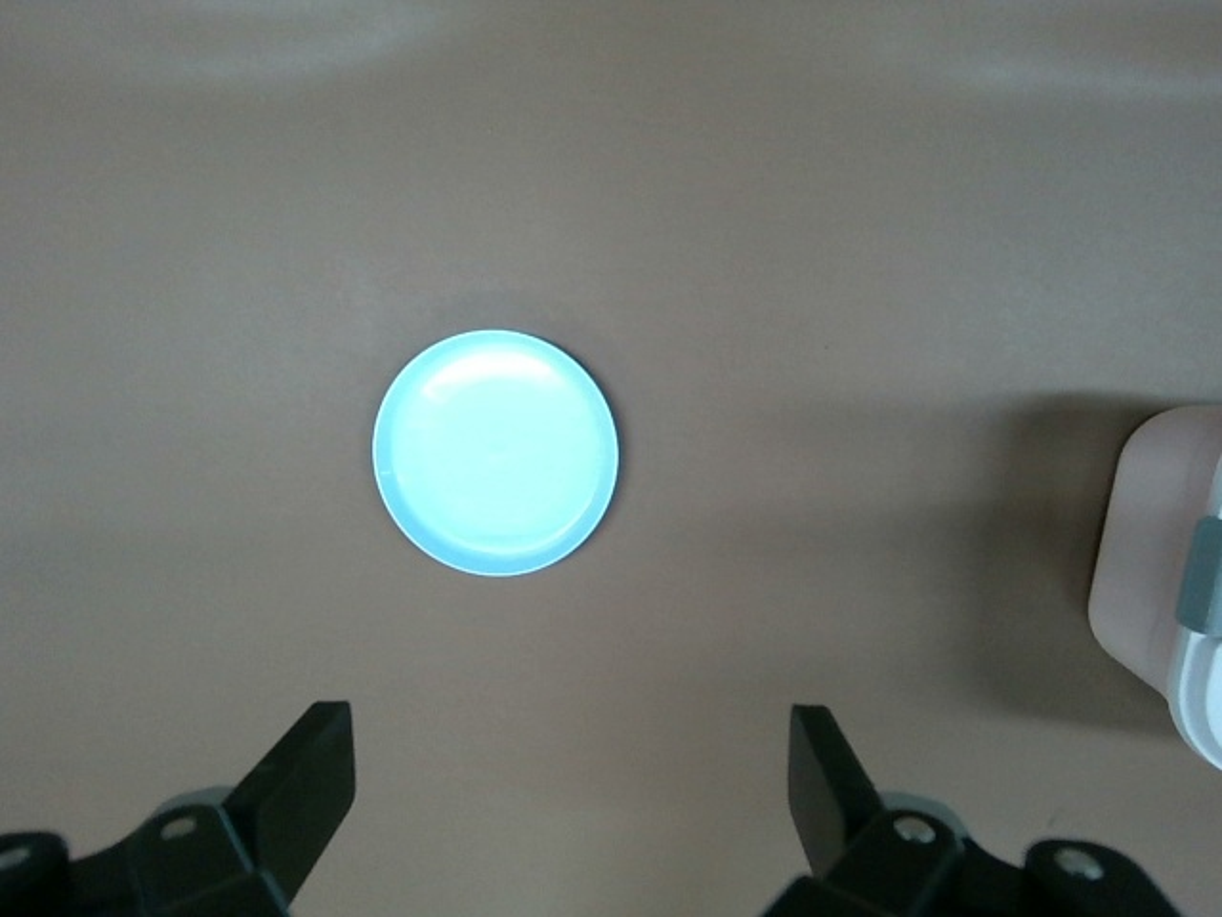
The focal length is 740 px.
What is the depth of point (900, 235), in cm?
53.8
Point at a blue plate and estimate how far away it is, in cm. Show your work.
Location: (497, 451)
Edge pixels: (373, 453), (619, 453)
Span in pixels = 619 - 373 = 246 px
Physical span ~ 18.8 cm
Depth = focal length * physical span / span in pixels = 740 * 18.8 / 246 = 56.6 cm
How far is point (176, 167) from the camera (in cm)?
55.8
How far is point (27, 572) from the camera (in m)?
0.608
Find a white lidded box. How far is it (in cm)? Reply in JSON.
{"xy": [1158, 574], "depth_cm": 46.2}
